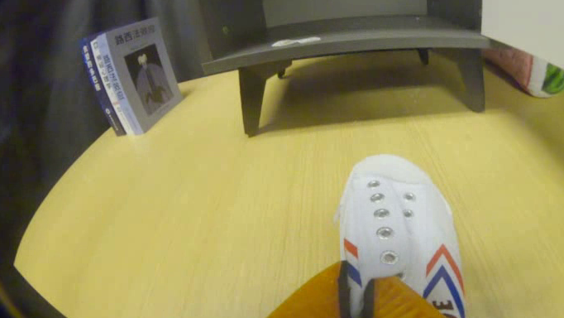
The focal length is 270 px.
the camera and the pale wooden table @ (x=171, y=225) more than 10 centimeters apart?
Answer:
yes
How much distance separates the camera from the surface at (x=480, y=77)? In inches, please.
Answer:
10.7 inches
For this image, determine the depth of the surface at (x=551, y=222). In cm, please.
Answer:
14.6 centimeters
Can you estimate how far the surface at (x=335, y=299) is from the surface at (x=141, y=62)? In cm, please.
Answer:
54.0 centimeters
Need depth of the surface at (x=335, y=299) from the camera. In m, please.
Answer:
0.108 meters
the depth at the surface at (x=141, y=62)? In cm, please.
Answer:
44.8 centimeters
